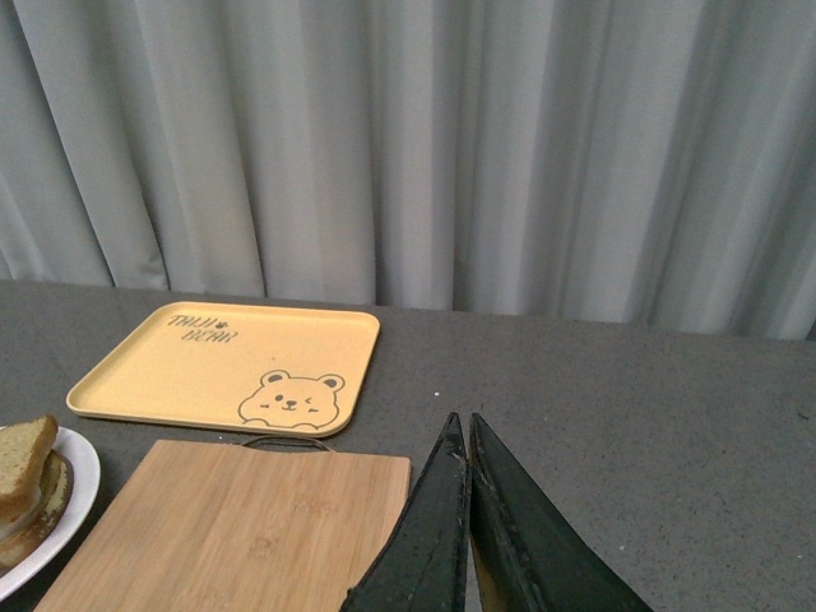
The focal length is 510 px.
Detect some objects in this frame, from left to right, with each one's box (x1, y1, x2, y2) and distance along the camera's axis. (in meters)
- white plate: [0, 427, 101, 602], 0.431 m
- sandwich: [0, 414, 74, 575], 0.377 m
- gray curtain: [0, 0, 816, 339], 0.587 m
- wooden cutting board: [37, 440, 411, 612], 0.387 m
- yellow tray: [66, 302, 380, 437], 0.586 m

